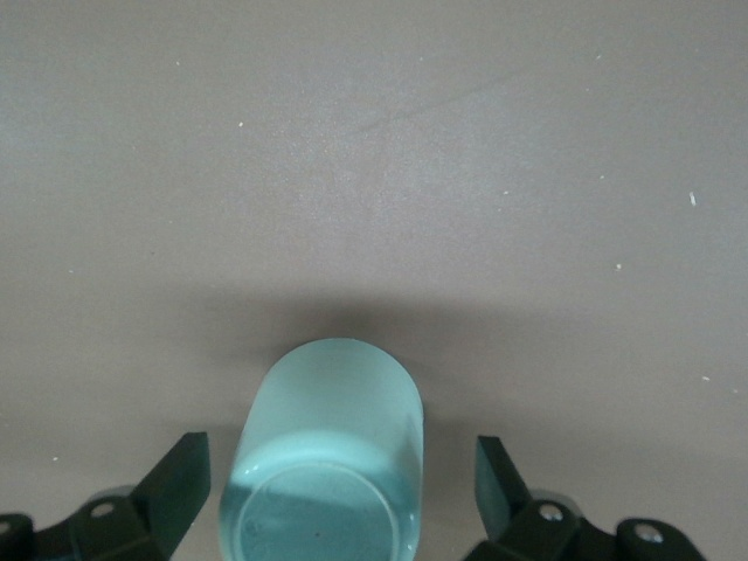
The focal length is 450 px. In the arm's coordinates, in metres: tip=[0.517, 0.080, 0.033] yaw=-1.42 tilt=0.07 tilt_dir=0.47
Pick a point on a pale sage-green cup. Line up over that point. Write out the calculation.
Pale sage-green cup: pixel (339, 408)
Spot straight below the gripper: (347, 446)
Offset right in the image ≈ -0.001 m
Offset up in the image ≈ 0.022 m
Image right, in the arm's axes = (cos(yaw), sin(yaw)) = (cos(-1.42), sin(-1.42)) = (0.150, -0.989)
Image up, in the arm's axes = (-sin(yaw), cos(yaw)) = (0.989, 0.150)
Move = offset right × image right + offset up × image up = -0.001 × (0.150, -0.989) + 0.022 × (0.989, 0.150) = (0.022, 0.004) m
Goal = tip + move = (0.517, 0.080) + (0.022, 0.004) = (0.539, 0.084) m
Length of the move = √(0.022² + 0.004²) = 0.022 m
Lined up already (within 0.02 m)? 0.022 ≥ 0.02, so no
